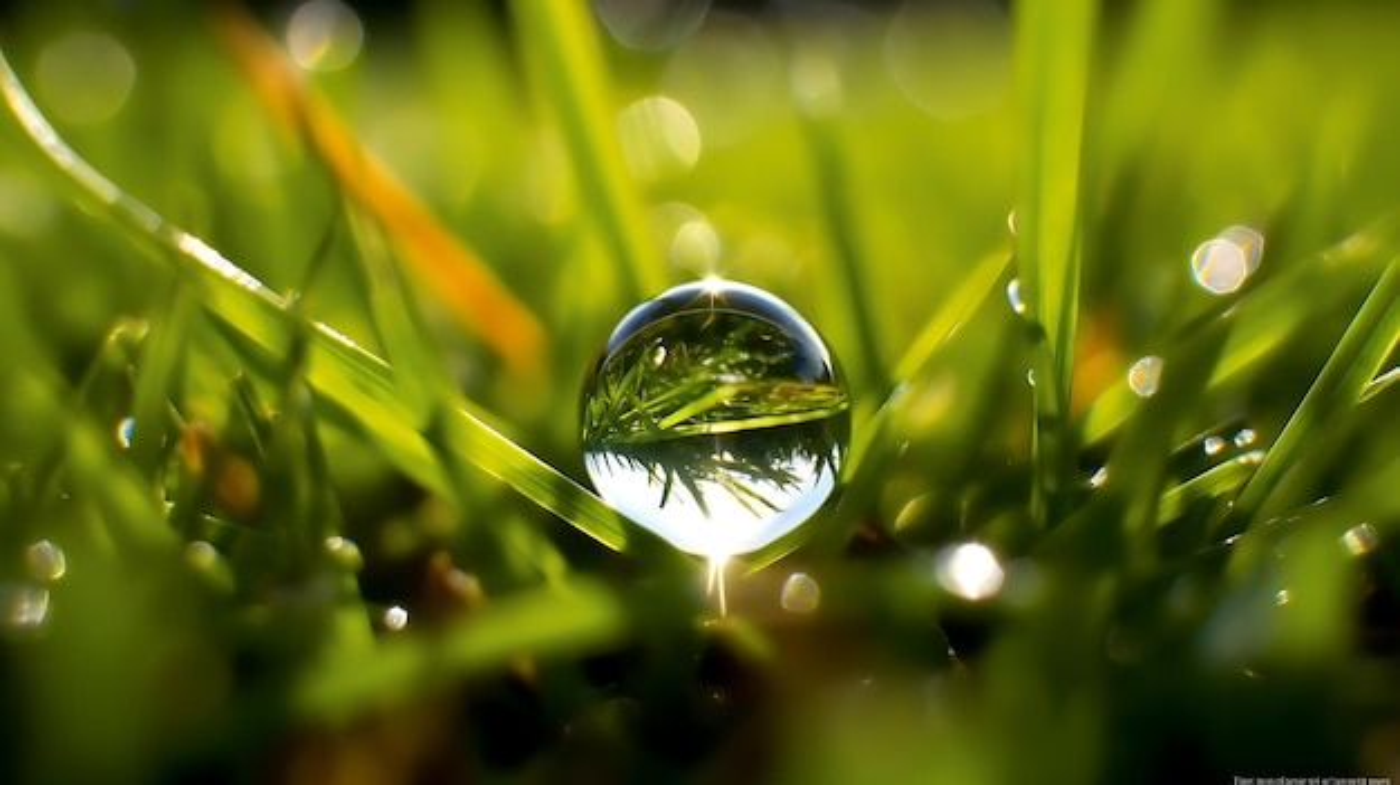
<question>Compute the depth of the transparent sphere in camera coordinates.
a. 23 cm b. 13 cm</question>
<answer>b.</answer>
